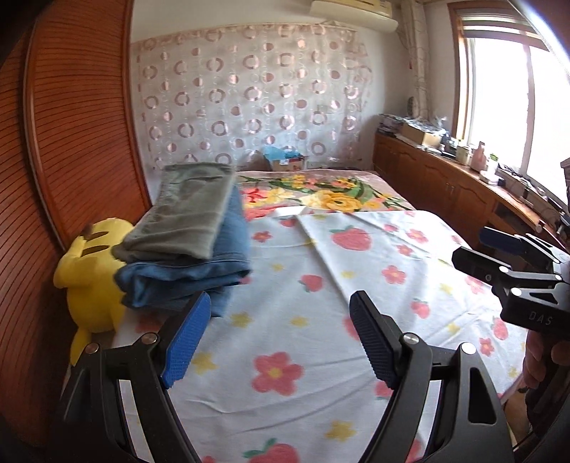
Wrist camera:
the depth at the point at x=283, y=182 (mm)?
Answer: Maybe 1270mm.
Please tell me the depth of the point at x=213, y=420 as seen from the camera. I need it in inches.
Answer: Its depth is about 5.9in.
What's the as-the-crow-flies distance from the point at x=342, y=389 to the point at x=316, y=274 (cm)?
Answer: It's about 17.2cm.
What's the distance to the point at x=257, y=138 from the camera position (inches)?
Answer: Its depth is about 72.7in.
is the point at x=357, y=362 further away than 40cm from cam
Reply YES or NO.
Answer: NO
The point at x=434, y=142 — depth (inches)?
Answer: Roughly 53.8in.
